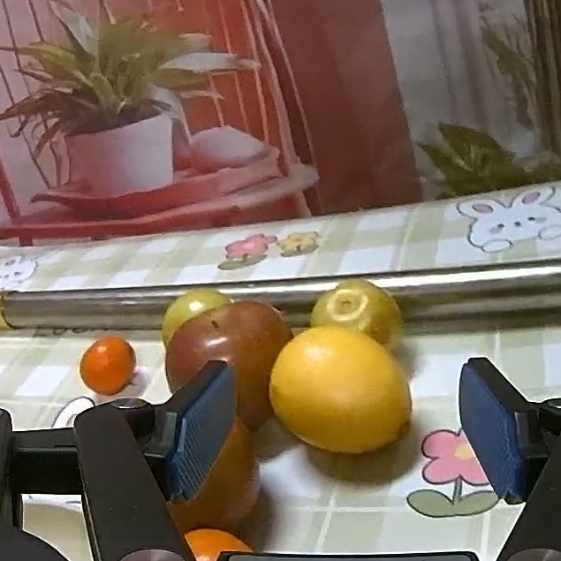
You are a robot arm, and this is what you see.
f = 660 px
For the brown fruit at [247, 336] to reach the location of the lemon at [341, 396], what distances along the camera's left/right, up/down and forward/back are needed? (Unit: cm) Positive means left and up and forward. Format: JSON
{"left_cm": -4.4, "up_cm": -1.8, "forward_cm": -3.6}

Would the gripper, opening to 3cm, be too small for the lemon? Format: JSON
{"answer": true}

